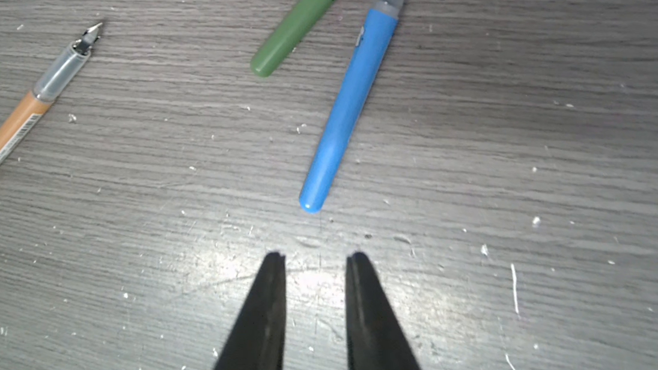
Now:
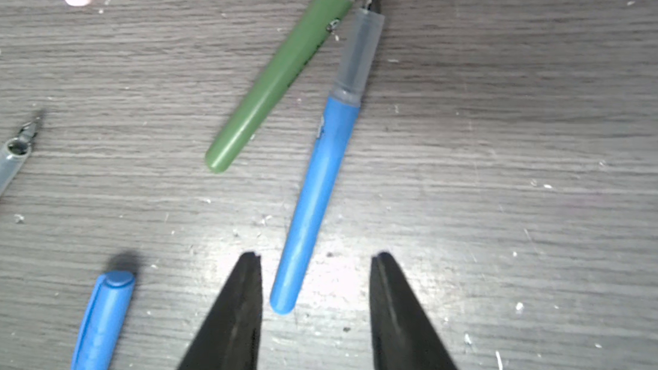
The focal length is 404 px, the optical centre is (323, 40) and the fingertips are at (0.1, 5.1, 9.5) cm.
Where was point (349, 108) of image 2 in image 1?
[387, 20]
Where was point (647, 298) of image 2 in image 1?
out of view
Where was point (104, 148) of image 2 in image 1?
[157, 56]
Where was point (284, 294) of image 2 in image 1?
[313, 194]
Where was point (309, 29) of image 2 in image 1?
out of view
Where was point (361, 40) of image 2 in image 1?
out of view
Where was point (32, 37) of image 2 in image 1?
out of view
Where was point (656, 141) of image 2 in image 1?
out of view
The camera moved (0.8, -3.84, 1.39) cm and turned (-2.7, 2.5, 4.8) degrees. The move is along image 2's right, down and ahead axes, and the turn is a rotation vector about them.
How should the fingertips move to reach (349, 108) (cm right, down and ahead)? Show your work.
Match in image 1: (387, 20)
Lens distortion: small
With the camera's turn undone = (387, 20) rotated by (2.7, -2.5, -4.8) degrees = (367, -3)
Disparity in y = -3 - 108 = -111 px
Pixels from centre = -3 - 40 = -43 px
Depth = (focal length * move down - pixels from centre * move ahead) / disparity = (404 * (-3.84) - (-43) * 1.39) / (-111) = (-1551.36 - (-59.77)) / (-111) = -1491.59 / (-111) = 13.4 cm
Right of the camera: about 0.9 cm
Down from the camera: about 2.1 cm
From the fingertips = (right, down, depth) - fingertips = (0.9, 2.1, 13.4) - (0.1, 5.1, 9.5) = (0.8, -3.0, 3.9) cm
Would the fingertips close on that exact spot? no
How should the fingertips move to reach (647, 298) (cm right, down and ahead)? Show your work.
Match in image 1: out of view, so can't triangulate
Estimated depth: about 13.2 cm
Right of the camera: about 10.7 cm
Down from the camera: about 7.9 cm
From the fingertips = (right, down, depth) - fingertips = (10.7, 7.9, 13.2) - (0.1, 5.1, 9.5) = (10.6, 2.8, 3.7) cm
Would the fingertips close on that exact spot? no
